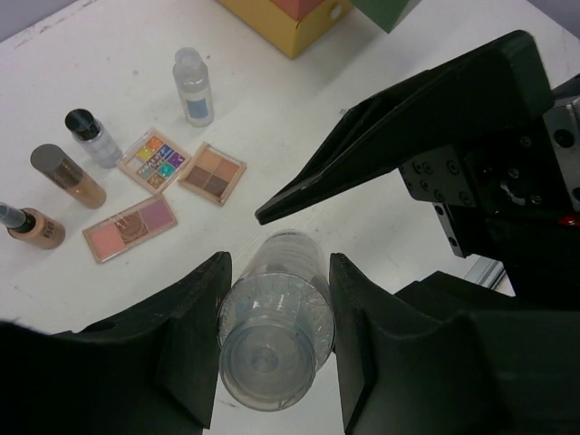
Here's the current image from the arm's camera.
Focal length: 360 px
Tell me how far it is between the brown palette at <212, 174> and the small amber bottle at <29, 226>. 21.1 centimeters
how wide the brown palette at <212, 174> is? 6.7 centimeters
Does the taller tan bottle at <49, 159> have a width larger than 4.5 centimeters? Answer yes or no. no
What's the depth of the brown palette at <212, 174> in this frame? 47.1 centimeters
At what distance from the camera does the taller tan bottle at <49, 159> appear? 33.8 centimeters
what depth is the multicoloured palette at <154, 160> at 46.5 centimeters
